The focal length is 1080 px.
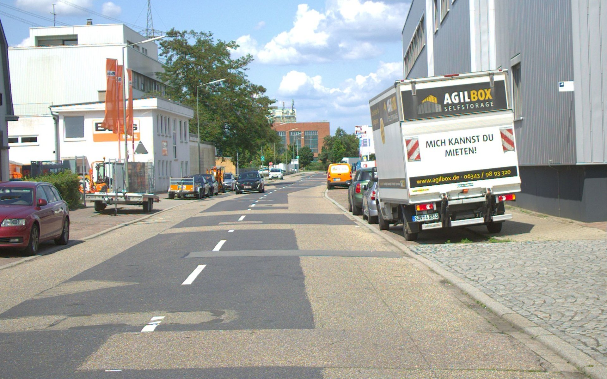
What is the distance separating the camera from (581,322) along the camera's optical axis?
34.0 ft

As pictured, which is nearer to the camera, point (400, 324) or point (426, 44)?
point (400, 324)

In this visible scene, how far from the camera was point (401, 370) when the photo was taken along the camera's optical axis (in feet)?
27.1

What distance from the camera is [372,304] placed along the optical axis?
12205mm

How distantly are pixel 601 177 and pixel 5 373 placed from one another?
671 inches

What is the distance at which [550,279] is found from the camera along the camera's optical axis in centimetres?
1395

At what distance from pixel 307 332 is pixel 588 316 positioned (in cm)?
280

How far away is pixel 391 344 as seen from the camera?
943 centimetres

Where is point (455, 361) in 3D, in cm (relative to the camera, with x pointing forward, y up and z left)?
(869, -140, -123)

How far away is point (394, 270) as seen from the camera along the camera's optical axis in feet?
53.5

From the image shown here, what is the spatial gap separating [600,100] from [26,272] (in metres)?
12.3

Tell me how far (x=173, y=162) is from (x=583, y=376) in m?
66.9

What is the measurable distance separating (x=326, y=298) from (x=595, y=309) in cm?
306

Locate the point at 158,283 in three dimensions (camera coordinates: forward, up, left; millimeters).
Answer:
(14736, -1318, 1950)

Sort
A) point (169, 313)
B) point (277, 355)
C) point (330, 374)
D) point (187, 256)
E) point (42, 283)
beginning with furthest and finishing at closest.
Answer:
1. point (187, 256)
2. point (42, 283)
3. point (169, 313)
4. point (277, 355)
5. point (330, 374)

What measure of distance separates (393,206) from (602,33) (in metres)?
6.29

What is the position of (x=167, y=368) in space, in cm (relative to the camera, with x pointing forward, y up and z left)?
(834, -140, 103)

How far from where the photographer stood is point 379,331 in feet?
33.7

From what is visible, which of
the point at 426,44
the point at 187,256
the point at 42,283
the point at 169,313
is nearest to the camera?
the point at 169,313

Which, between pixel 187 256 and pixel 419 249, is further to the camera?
pixel 419 249

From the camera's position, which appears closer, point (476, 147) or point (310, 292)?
point (310, 292)

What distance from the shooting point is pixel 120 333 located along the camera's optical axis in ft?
33.7

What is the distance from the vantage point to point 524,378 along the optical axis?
8033 mm
